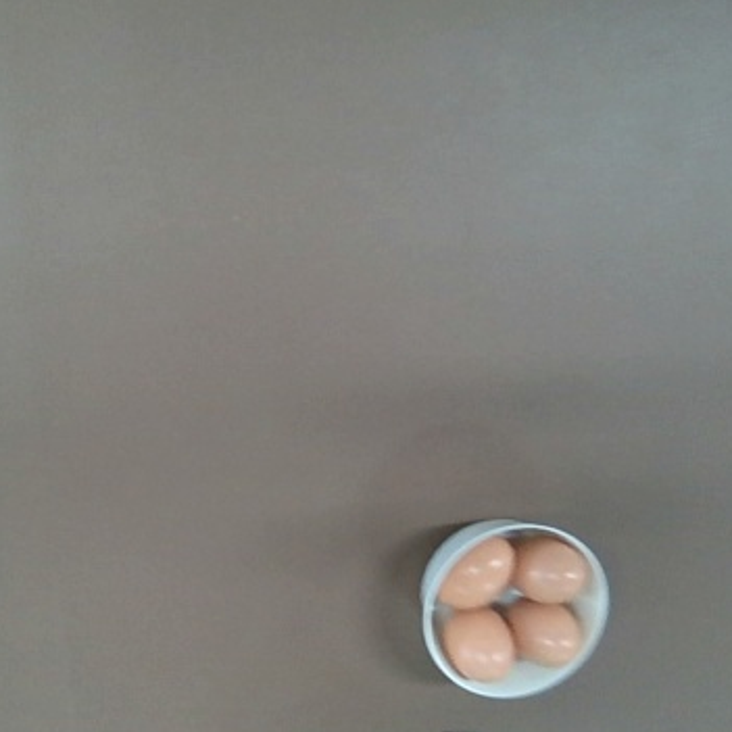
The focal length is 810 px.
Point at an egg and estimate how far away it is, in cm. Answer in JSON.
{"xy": [478, 641], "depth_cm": 50.6}
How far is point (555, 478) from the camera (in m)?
0.535
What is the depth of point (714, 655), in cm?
58.2
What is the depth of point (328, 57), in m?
0.456
